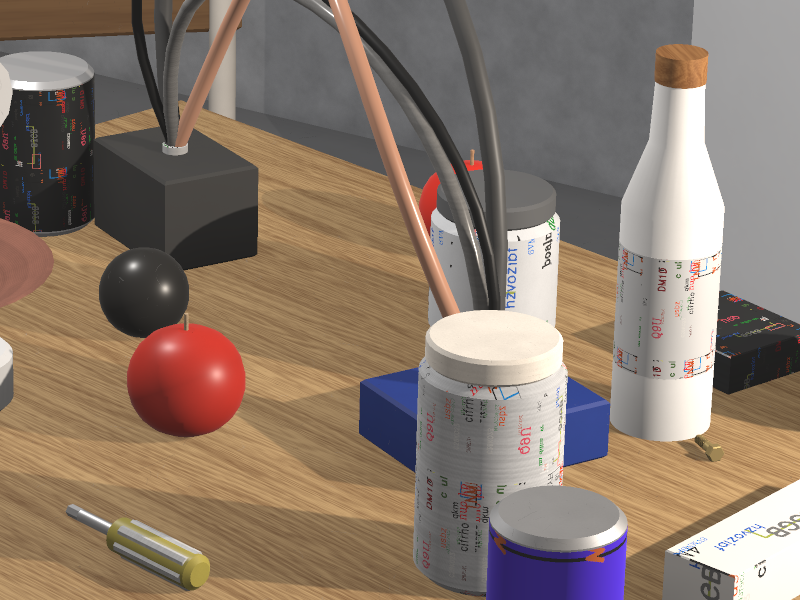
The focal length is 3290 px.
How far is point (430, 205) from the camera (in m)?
2.181
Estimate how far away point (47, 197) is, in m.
2.208
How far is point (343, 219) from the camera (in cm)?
226.8
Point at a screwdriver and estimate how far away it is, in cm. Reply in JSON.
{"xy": [149, 549], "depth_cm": 175.7}
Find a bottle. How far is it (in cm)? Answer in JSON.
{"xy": [669, 264], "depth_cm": 189.9}
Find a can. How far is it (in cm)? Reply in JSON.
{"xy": [48, 143], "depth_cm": 219.4}
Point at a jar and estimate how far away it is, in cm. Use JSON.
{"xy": [482, 434], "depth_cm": 171.0}
